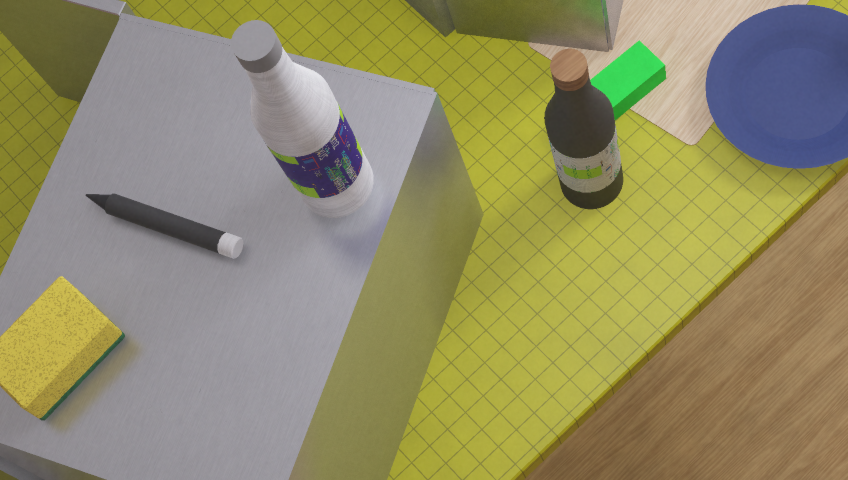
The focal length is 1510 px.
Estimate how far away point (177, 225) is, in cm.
118.3
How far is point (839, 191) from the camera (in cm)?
224.9
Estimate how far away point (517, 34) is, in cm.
148.4
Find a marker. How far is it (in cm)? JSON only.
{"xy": [169, 224], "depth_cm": 118.5}
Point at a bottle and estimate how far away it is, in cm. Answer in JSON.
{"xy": [582, 134], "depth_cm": 128.0}
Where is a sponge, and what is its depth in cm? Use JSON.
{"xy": [54, 348], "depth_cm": 114.0}
